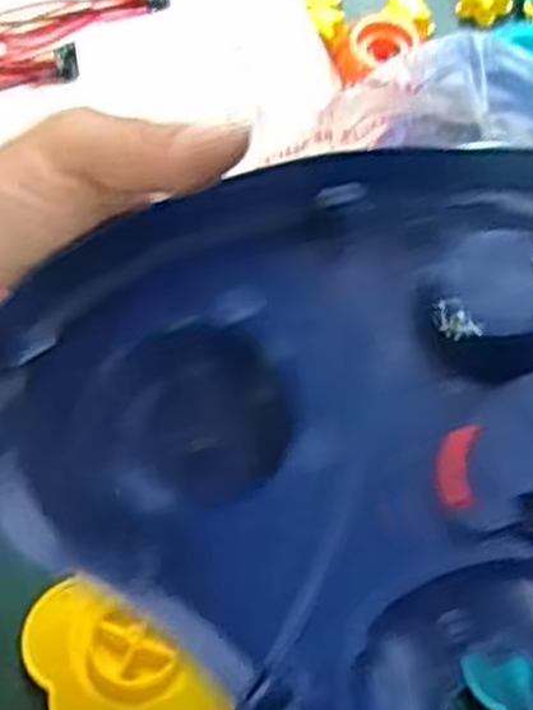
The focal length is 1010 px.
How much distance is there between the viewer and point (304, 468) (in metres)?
0.259

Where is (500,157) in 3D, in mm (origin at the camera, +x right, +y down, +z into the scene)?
(65, -55, 278)

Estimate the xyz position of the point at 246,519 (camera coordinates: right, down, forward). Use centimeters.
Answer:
(-0.5, 4.2, 25.5)

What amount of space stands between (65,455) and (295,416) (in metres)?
0.061

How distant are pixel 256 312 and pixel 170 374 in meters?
0.029

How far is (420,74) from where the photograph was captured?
369 mm

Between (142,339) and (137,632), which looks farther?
(137,632)

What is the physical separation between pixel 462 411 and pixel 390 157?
0.240 feet

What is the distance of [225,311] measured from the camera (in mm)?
282

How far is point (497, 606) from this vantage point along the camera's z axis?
24.6cm

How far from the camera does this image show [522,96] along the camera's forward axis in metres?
0.379

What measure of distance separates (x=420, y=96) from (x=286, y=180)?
0.115m

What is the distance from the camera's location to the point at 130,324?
0.919 ft

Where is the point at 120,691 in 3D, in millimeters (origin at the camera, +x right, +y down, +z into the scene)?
(-51, 119, 354)

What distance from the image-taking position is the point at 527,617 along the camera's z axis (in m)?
0.246

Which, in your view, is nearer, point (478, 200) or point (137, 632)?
point (478, 200)

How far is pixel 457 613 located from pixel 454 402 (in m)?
0.055

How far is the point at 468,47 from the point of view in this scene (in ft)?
1.277

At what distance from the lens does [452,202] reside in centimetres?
28.5

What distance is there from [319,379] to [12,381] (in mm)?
81

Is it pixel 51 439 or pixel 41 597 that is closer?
pixel 51 439
